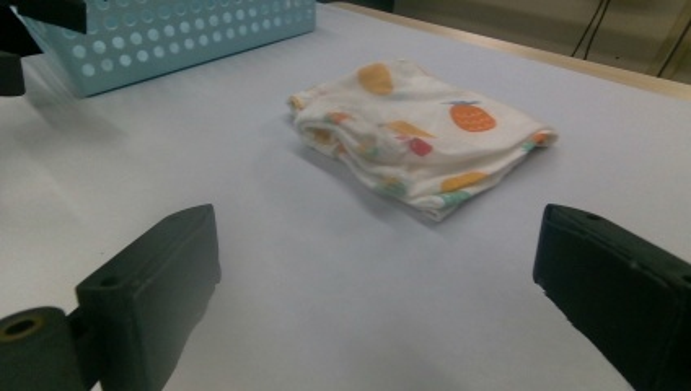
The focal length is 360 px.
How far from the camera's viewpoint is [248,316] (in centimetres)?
15.2

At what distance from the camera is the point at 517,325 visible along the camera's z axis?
0.147m

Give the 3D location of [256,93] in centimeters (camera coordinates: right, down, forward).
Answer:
(-7.7, -8.9, 31.0)

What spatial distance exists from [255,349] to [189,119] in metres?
0.202

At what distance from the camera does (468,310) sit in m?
0.153

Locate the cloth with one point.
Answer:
[416,136]

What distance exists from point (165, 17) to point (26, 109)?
0.139 metres

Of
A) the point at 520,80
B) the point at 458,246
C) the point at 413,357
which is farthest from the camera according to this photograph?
the point at 520,80

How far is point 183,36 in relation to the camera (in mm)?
334

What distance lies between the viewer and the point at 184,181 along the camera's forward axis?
220mm

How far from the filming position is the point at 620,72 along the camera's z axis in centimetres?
38.5

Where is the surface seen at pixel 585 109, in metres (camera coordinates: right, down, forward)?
(0.194, -0.069, 0.283)

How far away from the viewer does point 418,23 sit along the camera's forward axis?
20.55 inches

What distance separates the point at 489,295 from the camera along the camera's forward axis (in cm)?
15.8

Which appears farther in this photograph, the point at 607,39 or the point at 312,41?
the point at 607,39

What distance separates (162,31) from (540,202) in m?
0.338

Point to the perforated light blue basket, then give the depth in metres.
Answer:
[163,31], 0.320 metres

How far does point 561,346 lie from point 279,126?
0.717ft

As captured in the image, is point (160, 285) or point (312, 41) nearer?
point (160, 285)
